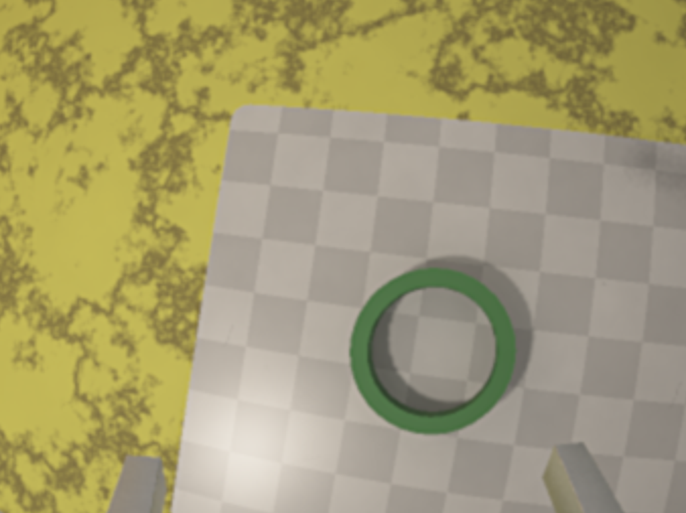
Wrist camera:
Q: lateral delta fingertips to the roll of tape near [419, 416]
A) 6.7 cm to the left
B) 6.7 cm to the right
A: B
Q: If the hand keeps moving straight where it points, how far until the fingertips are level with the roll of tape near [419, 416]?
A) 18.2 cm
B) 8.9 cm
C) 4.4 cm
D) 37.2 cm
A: A
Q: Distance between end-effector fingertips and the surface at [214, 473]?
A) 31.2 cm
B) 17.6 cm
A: A
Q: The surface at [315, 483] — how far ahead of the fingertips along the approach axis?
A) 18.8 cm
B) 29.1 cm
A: A
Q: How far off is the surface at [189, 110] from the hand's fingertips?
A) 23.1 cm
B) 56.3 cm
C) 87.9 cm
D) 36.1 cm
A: D
